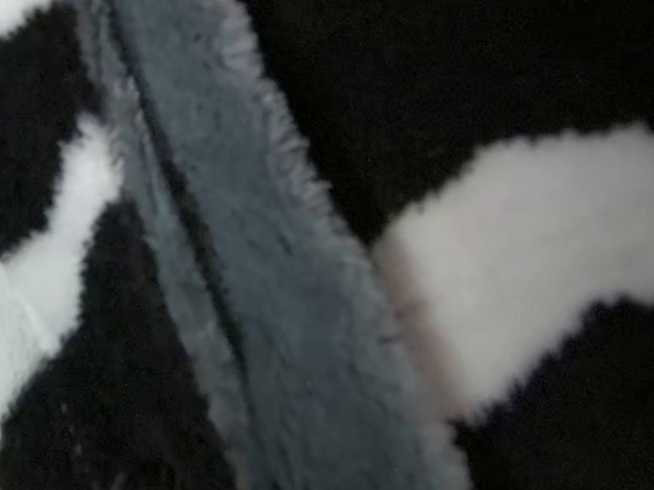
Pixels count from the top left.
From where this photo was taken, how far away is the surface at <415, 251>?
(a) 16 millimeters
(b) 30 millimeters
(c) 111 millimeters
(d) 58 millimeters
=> (c)
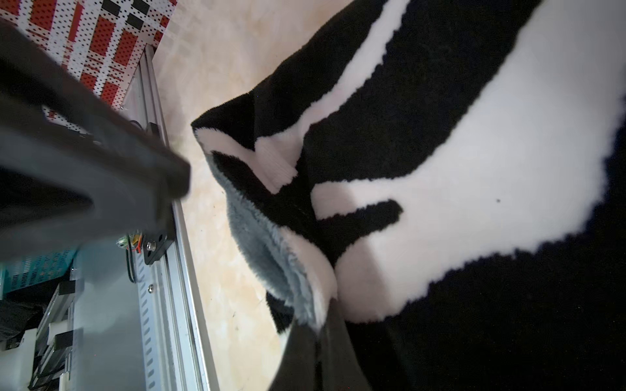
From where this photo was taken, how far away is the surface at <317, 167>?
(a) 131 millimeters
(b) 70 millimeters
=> (a)
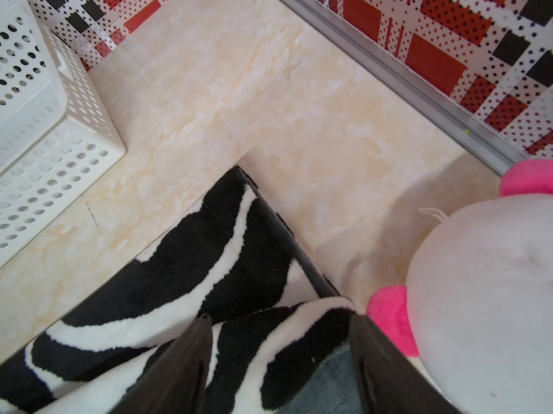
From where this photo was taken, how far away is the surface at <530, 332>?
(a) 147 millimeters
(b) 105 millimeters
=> (b)
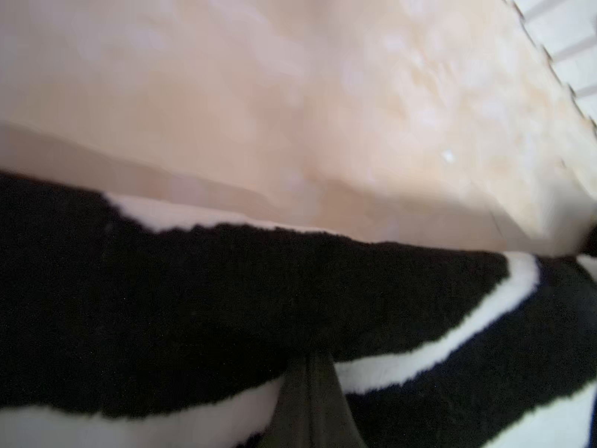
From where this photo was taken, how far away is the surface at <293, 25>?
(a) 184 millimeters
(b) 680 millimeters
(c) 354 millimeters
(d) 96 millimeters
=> (d)
